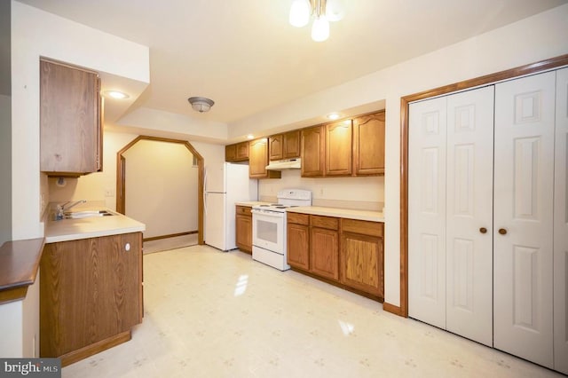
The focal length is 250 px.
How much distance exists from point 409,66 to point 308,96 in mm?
1248

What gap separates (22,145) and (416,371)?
295 centimetres

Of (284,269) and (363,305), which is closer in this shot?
(363,305)

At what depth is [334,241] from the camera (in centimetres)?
298

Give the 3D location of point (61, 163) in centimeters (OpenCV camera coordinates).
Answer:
(-156, -18, 173)

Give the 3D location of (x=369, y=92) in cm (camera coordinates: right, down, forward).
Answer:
(90, -101, 258)

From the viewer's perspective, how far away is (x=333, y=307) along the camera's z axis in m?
2.50

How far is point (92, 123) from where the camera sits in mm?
1849

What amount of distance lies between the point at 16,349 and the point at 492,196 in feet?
9.59

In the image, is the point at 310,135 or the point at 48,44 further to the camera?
the point at 310,135

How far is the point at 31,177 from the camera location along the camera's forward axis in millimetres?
1603

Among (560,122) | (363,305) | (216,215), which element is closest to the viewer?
(560,122)

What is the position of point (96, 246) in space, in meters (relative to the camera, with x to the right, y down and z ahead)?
(-1.37, 0.42, 1.80)

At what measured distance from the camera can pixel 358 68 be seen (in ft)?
8.09

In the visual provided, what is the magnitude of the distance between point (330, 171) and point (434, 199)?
1.38 m

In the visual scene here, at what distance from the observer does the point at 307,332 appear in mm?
2074

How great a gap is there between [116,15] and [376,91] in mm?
2271

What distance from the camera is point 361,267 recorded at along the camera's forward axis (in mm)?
2717

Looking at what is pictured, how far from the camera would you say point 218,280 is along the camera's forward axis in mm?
3145

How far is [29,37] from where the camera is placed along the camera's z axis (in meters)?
1.63

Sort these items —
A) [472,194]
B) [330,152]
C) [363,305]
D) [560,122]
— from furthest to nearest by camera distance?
[330,152] > [363,305] > [472,194] > [560,122]

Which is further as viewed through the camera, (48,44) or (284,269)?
(284,269)

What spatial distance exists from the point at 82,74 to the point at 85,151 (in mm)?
567
